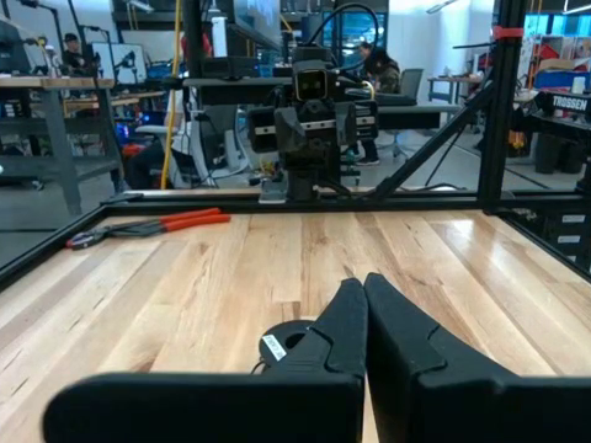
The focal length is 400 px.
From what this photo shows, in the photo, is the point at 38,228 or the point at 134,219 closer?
the point at 134,219

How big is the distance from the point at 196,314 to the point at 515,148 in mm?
5308

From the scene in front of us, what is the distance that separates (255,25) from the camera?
118.3cm

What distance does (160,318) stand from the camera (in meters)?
0.45

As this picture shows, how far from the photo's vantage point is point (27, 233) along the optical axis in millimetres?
3030

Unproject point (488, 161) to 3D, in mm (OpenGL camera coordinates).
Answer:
(371, 115, -738)

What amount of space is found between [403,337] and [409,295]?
423 mm

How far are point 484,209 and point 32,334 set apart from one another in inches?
28.98

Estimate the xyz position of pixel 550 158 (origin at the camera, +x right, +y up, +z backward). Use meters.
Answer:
(2.844, 0.708, -4.194)

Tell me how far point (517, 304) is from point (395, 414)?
0.44 m

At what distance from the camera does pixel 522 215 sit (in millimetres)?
774

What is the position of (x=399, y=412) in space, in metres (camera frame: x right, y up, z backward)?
(0.018, -0.033, -0.068)

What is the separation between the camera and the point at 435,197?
811mm

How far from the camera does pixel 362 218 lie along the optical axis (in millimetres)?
744

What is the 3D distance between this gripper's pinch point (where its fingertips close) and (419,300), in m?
0.38

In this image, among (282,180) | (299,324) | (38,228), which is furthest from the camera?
(38,228)

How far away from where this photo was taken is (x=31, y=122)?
3.48m

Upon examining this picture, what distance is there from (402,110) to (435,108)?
107 mm

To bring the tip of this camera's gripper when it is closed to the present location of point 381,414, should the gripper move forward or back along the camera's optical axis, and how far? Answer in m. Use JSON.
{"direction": "back", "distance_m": 0.028}

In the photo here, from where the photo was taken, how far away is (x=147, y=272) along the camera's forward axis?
55.7cm

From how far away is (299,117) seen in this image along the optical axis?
57.6cm

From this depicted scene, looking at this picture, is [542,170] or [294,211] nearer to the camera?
[294,211]

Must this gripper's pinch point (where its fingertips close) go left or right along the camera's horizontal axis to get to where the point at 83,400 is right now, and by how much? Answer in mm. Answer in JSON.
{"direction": "left", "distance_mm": 38}

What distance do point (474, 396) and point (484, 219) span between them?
2.474 ft

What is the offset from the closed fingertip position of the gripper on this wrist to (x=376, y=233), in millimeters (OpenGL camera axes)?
(117, 0, -557)

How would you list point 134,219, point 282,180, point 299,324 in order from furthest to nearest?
1. point 282,180
2. point 134,219
3. point 299,324

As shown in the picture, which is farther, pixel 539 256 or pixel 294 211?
pixel 294 211
